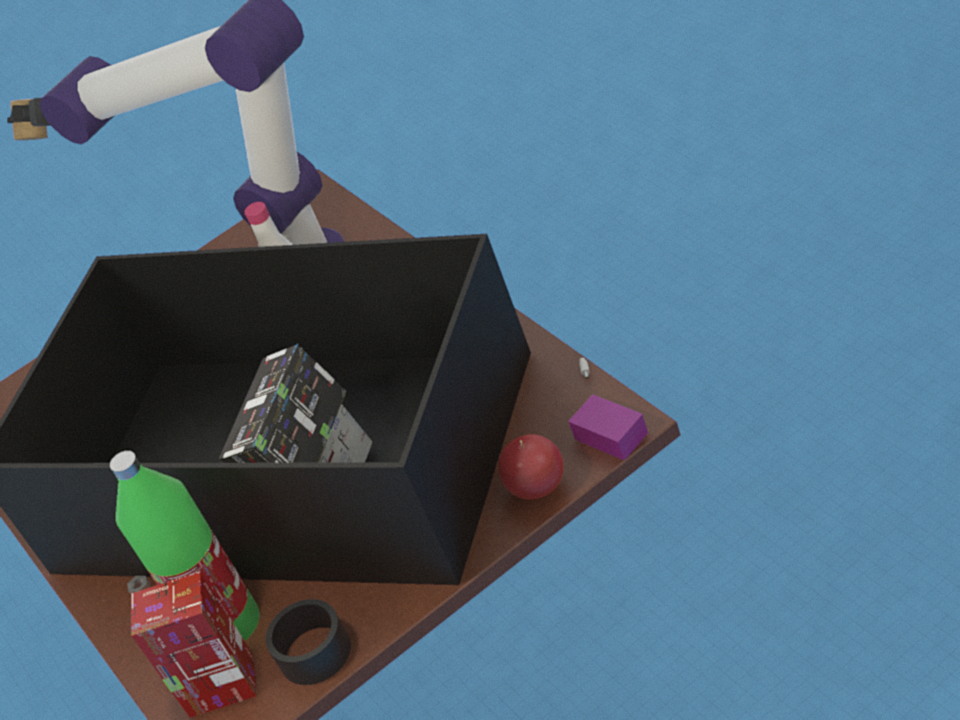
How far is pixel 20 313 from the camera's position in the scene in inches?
162.30

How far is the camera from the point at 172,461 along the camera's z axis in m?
2.315

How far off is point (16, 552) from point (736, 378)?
1.559 m

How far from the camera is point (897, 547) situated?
9.355 feet

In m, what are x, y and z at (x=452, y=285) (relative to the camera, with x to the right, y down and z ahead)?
(-0.037, -0.100, 2.198)

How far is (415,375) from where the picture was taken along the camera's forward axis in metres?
2.298

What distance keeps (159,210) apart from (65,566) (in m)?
2.199

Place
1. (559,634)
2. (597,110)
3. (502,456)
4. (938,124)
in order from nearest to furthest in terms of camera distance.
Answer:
(502,456) → (559,634) → (938,124) → (597,110)

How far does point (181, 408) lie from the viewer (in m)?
2.393

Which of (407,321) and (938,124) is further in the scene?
(938,124)

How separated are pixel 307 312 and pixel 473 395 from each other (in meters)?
0.357

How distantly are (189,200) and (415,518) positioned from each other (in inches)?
98.98

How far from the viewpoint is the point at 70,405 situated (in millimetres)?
2265

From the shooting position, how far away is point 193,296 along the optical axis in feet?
7.692

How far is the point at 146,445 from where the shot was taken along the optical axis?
235.6 cm

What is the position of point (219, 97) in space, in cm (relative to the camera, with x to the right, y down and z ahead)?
(-73.1, -73.6, 460.1)

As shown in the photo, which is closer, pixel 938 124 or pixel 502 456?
pixel 502 456
